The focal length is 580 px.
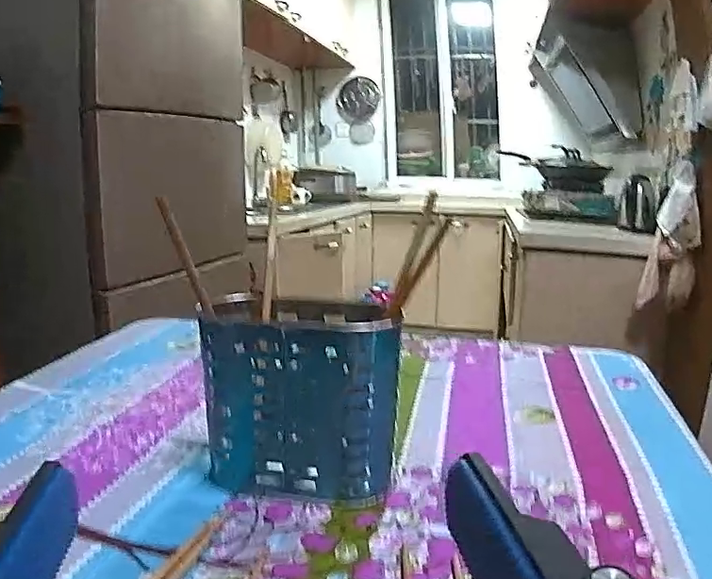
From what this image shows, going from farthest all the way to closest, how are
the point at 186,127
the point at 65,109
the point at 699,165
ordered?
the point at 699,165 → the point at 186,127 → the point at 65,109

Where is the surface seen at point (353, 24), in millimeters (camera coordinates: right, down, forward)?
(31, -1718, 3503)

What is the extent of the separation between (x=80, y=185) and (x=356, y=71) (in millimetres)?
2908

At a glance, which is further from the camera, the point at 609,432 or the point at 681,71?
the point at 681,71

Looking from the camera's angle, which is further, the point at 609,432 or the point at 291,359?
the point at 609,432

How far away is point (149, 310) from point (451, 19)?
126.41 inches

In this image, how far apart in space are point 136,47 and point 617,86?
1.899 m

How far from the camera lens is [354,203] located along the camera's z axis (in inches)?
125.89

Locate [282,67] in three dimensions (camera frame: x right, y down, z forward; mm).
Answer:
(-410, -1350, 3318)

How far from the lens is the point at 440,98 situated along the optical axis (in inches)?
144.25

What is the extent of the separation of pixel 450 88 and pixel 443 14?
1.670ft

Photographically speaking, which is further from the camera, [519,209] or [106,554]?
[519,209]

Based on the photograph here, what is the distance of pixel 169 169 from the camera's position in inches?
46.36

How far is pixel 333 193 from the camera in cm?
323.9

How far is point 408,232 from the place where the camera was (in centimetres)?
331.8

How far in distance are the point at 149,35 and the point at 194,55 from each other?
0.558ft

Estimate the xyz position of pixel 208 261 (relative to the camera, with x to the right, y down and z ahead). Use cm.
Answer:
(-34.8, -6.8, 134.6)

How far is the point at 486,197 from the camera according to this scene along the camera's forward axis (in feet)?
11.196

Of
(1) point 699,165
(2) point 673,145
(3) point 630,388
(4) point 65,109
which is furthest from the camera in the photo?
(2) point 673,145

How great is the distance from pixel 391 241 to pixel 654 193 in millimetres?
1715

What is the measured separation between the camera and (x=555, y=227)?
1.950 meters

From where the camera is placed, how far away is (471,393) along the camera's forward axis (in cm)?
63.4

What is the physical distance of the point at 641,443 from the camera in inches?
19.83
